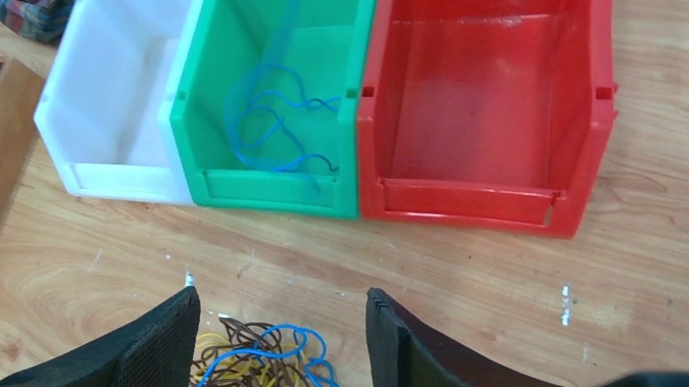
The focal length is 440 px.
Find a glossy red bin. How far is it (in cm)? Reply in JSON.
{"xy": [487, 114], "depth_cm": 29.7}
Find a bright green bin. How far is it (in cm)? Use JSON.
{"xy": [237, 25], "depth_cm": 32.2}
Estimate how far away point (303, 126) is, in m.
0.34
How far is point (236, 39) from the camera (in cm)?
32.2
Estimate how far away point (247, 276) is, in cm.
32.1
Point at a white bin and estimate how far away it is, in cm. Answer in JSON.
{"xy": [119, 48], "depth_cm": 37.4}
